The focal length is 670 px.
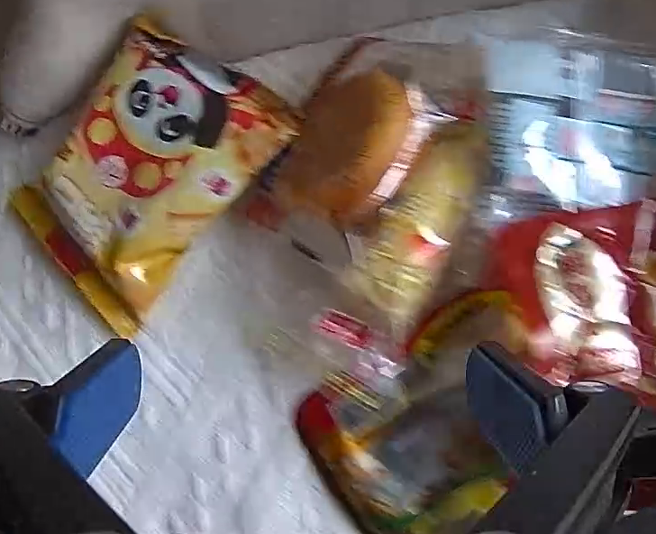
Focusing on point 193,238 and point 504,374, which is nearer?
point 504,374

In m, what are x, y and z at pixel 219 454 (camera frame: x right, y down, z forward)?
(-0.037, 0.066, 0.226)

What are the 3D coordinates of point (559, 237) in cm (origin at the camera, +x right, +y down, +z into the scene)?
(7.2, -0.8, 20.0)

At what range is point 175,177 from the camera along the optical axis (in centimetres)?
23.4

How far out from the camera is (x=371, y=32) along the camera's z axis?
0.26 meters

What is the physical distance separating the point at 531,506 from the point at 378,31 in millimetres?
228

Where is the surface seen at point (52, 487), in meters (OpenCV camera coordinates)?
(-0.030, 0.025, 0.068)

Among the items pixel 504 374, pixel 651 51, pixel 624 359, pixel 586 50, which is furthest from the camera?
pixel 651 51

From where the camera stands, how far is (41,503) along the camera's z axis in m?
0.07

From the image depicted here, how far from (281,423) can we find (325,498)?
30 mm

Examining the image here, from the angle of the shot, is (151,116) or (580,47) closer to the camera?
(580,47)

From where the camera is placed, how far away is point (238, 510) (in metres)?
0.22

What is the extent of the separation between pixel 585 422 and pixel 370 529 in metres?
0.14

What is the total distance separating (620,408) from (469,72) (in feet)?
0.50

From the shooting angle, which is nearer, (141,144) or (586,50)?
(586,50)

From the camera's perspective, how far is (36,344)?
0.25 metres

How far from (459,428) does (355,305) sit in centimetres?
5.2

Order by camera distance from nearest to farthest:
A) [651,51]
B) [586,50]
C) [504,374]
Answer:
1. [504,374]
2. [586,50]
3. [651,51]

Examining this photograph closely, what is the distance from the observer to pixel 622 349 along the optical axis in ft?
0.61

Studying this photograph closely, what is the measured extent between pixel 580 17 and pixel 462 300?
0.13 metres

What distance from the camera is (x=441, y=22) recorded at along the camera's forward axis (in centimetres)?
25.7

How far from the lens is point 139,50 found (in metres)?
0.24

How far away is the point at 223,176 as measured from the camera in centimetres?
23.4
